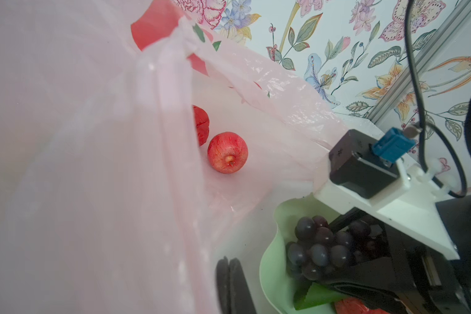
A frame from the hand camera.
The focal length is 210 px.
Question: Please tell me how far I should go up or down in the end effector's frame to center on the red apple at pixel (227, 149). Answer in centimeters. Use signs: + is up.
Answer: -4.0

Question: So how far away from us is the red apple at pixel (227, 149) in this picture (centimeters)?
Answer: 29.8

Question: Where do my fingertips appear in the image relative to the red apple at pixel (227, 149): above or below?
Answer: below

